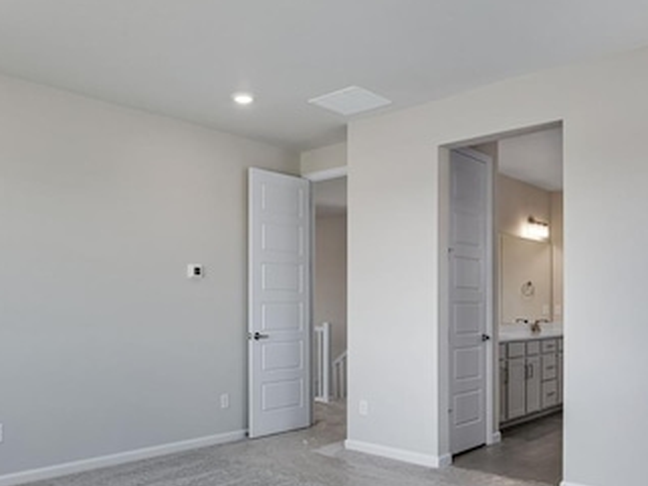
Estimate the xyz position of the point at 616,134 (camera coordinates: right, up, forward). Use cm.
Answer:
(173, 63, 368)

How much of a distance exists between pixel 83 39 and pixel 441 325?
297 cm

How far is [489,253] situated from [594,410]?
1.85m

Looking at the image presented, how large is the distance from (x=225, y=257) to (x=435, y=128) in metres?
2.08

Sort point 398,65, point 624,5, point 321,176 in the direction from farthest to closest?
point 321,176 → point 398,65 → point 624,5

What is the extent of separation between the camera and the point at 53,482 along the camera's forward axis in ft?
12.5

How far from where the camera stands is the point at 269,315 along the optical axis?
17.8 feet

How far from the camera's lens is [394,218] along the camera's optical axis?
15.5 feet

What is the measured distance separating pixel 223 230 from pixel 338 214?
13.2ft

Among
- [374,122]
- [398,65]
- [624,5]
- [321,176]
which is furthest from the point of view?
[321,176]

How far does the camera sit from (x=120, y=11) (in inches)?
126

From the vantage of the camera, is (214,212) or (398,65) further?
(214,212)

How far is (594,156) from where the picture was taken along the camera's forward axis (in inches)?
148

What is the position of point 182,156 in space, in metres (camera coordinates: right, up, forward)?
(-1.18, 0.70, 5.04)

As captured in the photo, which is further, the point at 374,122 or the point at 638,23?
the point at 374,122

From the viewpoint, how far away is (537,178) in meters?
7.11

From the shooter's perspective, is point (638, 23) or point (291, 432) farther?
point (291, 432)

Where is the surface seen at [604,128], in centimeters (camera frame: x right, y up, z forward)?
(168, 67, 372)

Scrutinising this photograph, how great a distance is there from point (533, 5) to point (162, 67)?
2.21 m

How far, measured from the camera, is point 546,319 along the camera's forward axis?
742cm

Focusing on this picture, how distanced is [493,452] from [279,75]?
330cm

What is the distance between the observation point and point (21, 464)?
3840mm

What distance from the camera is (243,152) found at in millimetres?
5516
